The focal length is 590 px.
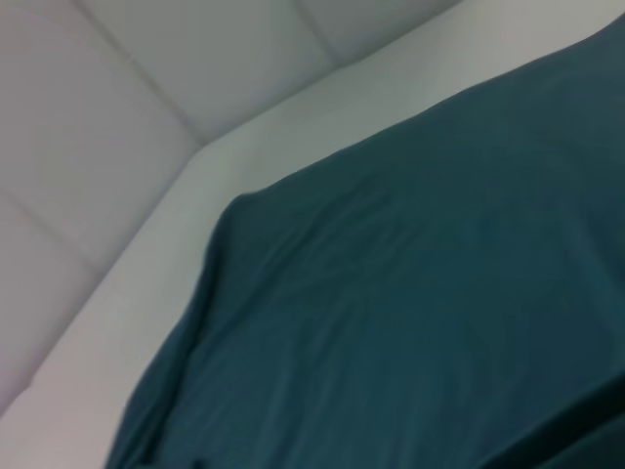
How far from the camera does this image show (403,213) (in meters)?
0.53

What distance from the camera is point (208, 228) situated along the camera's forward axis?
2.761 ft

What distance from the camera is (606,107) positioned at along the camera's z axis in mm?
448

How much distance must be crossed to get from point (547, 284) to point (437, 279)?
8.8 centimetres

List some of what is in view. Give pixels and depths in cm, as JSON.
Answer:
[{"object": "shirt", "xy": [410, 323], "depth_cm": 41.2}]

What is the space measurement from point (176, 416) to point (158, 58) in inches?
31.45

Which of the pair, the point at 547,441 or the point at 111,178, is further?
the point at 111,178

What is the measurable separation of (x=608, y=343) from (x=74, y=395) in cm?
61.1

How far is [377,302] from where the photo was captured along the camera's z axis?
45.6 cm

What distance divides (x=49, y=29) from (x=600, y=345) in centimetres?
104.0

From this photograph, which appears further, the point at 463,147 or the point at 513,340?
the point at 463,147

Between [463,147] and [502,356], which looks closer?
[502,356]

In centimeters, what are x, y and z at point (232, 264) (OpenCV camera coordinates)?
(-9.8, 3.1, 68.2)

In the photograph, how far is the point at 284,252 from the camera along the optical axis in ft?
2.04

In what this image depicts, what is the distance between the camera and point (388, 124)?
0.70 m

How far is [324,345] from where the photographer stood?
1.505 feet

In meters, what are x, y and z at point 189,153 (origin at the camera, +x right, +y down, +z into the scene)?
(-0.263, -0.171, 1.217)

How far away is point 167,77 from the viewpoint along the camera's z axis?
3.761ft
